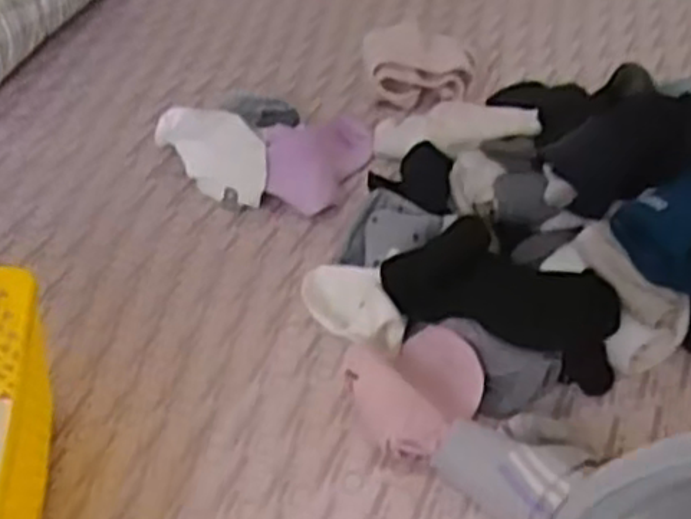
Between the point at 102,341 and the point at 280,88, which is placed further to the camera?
the point at 280,88

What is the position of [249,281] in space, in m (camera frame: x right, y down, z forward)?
(-0.076, 0.017, 0.723)

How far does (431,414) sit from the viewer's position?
0.576m

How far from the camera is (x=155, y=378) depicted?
640 millimetres

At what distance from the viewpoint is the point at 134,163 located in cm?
83.9

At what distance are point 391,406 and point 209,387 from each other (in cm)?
13.2

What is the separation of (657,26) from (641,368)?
1.762 ft

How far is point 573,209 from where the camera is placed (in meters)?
0.675

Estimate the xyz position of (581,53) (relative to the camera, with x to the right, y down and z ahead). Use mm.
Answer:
(258, -225, 1004)

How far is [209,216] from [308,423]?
24.5 cm

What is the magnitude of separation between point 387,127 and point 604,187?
239mm

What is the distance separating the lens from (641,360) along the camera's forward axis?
2.105 feet

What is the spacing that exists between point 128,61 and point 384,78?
0.289 metres

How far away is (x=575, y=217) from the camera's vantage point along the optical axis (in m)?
0.674

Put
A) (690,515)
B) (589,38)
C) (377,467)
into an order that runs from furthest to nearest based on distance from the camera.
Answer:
(589,38) → (377,467) → (690,515)

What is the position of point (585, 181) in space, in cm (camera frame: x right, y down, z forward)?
(17.5, -5.7, 67.0)

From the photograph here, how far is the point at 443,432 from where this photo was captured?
569 mm

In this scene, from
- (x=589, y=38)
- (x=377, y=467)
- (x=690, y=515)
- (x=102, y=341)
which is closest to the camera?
(x=690, y=515)

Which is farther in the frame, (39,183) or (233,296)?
(39,183)

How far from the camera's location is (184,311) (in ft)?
2.279

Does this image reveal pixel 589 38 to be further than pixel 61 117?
Yes

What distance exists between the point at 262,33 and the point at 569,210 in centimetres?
49.1

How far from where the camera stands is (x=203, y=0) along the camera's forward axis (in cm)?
109.5
